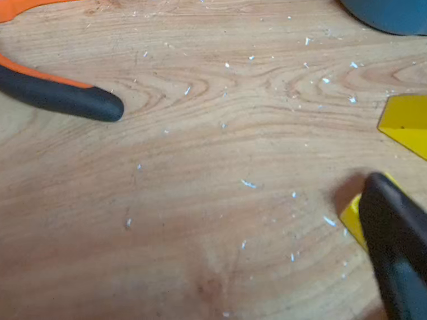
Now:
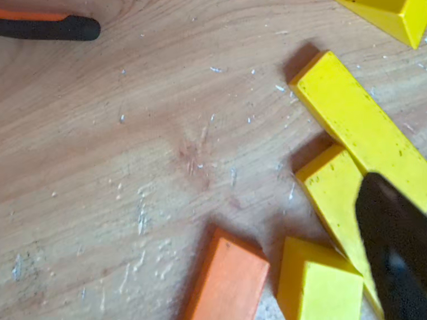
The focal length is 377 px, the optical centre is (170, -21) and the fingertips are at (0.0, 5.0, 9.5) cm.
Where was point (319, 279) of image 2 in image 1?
out of view
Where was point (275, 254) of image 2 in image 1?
out of view
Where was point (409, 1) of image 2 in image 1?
out of view
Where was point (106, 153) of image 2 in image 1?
[100, 267]
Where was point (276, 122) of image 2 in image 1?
[330, 267]
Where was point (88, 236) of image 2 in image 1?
out of view
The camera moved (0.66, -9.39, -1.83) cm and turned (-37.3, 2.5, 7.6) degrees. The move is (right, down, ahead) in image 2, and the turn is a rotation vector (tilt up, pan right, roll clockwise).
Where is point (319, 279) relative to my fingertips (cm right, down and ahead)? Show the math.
Match in image 1: out of view, so can't triangulate
Estimated depth: about 17.8 cm
Right of the camera: about 7.0 cm
Down from the camera: about 13.3 cm
Offset = (right, down, depth) - fingertips = (7.0, 13.3, 17.8) - (0.0, 5.0, 9.5) = (7.0, 8.3, 8.3) cm
Between the fingers? no
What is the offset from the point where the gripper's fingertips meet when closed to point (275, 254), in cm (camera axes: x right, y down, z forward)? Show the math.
Match in image 1: out of view, so can't triangulate
Estimated depth: about 20.5 cm
Right of the camera: about 5.7 cm
Down from the camera: about 14.0 cm
Offset = (right, down, depth) - fingertips = (5.7, 14.0, 20.5) - (0.0, 5.0, 9.5) = (5.7, 9.0, 11.0) cm
Between the fingers? no
